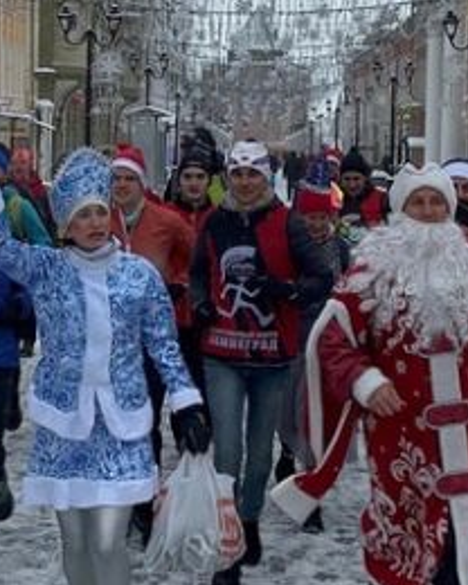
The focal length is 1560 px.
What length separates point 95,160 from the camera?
5493mm

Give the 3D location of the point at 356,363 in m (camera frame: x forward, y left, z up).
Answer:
(5.25, -0.41, -0.23)

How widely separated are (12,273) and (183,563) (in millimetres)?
1208

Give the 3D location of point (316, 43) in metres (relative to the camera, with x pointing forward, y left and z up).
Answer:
(46.00, -2.45, 7.40)

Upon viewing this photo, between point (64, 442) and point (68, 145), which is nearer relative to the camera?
point (64, 442)

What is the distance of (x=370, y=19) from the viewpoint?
3769 centimetres

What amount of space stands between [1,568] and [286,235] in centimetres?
194

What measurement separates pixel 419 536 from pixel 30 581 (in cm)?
219

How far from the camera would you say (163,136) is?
5878 cm

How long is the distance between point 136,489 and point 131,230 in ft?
8.81

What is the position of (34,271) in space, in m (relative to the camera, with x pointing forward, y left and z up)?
(5.40, 0.69, 0.07)

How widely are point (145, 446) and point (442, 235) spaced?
124cm

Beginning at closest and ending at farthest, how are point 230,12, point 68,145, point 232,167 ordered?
point 232,167
point 230,12
point 68,145

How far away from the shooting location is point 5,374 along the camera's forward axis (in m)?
7.42

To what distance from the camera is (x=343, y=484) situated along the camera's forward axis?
9182 mm

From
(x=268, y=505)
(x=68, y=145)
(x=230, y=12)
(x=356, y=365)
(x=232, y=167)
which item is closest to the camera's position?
(x=356, y=365)

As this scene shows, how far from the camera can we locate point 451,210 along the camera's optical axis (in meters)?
5.40

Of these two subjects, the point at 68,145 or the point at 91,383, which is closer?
the point at 91,383

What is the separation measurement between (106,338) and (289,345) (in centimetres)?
168

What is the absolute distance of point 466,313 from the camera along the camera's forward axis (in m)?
5.16

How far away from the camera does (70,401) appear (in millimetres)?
5298

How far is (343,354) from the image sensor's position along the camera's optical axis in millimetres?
5281
